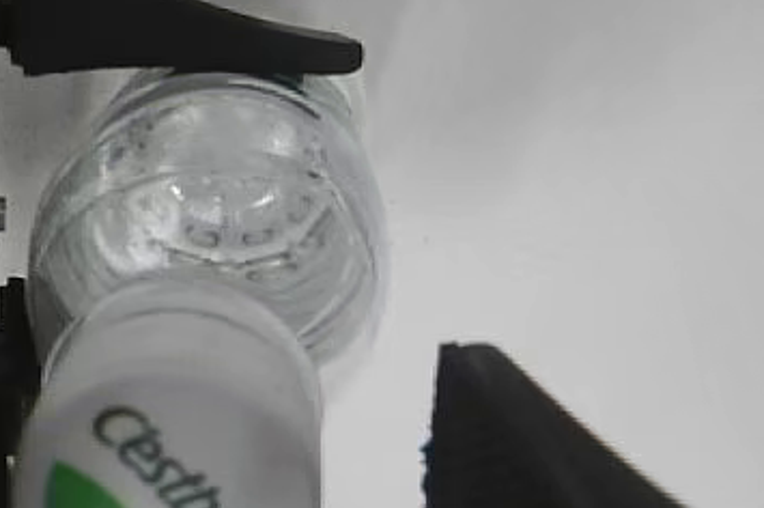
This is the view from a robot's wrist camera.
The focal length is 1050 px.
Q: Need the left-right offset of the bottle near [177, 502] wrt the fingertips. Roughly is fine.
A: left by 5mm
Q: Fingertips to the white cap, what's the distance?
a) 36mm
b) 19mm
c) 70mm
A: b
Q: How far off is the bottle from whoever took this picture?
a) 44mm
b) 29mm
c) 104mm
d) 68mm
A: c
